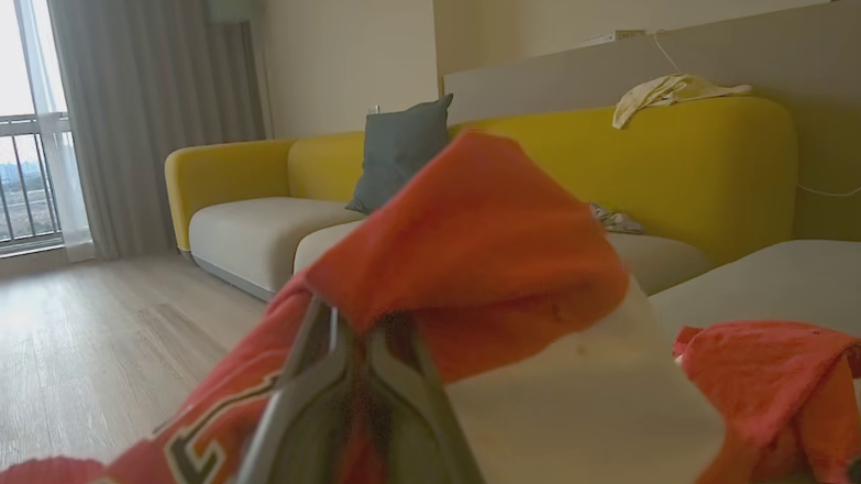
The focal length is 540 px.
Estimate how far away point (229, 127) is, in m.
3.674
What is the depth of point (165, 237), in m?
3.476
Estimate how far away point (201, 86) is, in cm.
353.5
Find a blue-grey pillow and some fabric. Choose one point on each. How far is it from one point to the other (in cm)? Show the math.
Blue-grey pillow: pixel (405, 136), depth ~ 196.3 cm
Fabric: pixel (155, 65), depth ~ 335.1 cm
Offset across the image ~ 162.4 cm
Depth offset = 335.1 - 196.3 = 138.8 cm
Distance = sqrt(offset across the image**2 + depth offset**2) = sqrt(162.4**2 + 138.8**2) = 213.6 cm
